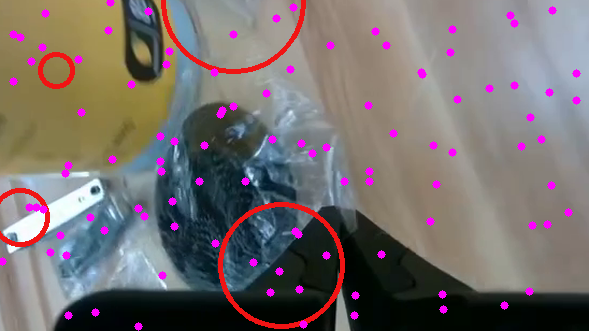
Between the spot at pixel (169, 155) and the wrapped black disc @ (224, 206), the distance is 0.039 meters.
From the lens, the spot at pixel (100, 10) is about 0.121 meters away.
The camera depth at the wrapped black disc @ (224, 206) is 0.157 meters.
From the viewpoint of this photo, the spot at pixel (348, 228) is 0.088 meters away.
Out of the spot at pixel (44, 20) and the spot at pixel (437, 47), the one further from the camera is the spot at pixel (437, 47).
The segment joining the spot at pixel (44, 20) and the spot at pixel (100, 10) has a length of 0.021 meters.
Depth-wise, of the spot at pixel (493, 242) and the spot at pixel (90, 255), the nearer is the spot at pixel (493, 242).
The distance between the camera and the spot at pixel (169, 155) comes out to 0.170 meters.
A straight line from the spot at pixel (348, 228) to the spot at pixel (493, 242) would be 0.066 meters long.
